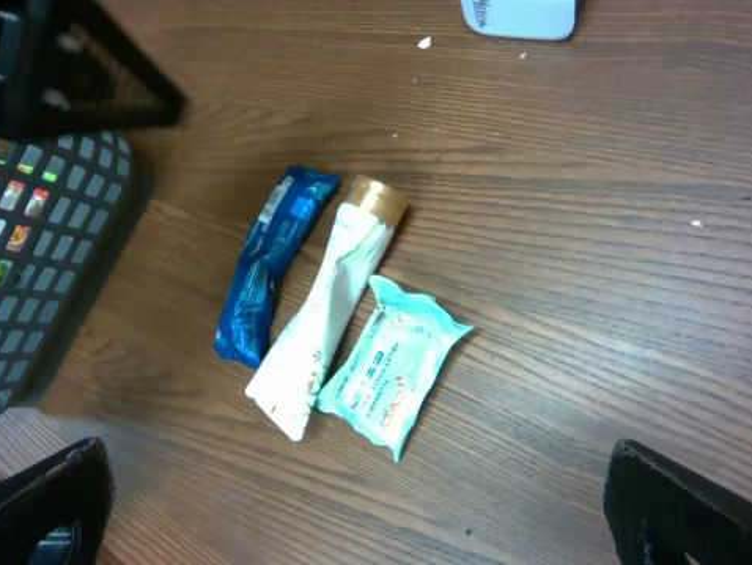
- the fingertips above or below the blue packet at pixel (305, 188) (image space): below
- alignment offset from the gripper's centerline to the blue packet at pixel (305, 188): 4.6 centimetres left, then 4.3 centimetres down
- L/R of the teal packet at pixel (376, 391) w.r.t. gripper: right
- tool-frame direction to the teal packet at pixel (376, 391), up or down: down
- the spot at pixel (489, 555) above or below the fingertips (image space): below
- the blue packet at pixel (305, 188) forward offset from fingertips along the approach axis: 37.2 centimetres
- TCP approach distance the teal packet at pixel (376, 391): 24.0 centimetres
